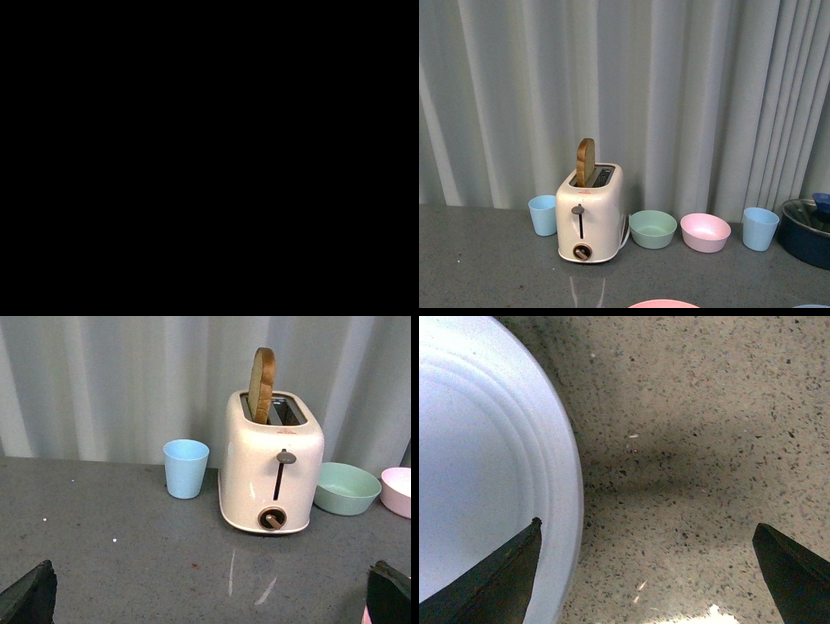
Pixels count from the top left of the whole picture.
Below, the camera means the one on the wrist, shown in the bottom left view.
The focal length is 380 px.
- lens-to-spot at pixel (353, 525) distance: 24.5in
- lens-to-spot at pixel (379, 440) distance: 28.5in
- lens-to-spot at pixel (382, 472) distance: 29.8in
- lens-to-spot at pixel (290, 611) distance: 17.5in
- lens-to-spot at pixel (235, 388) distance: 27.6in
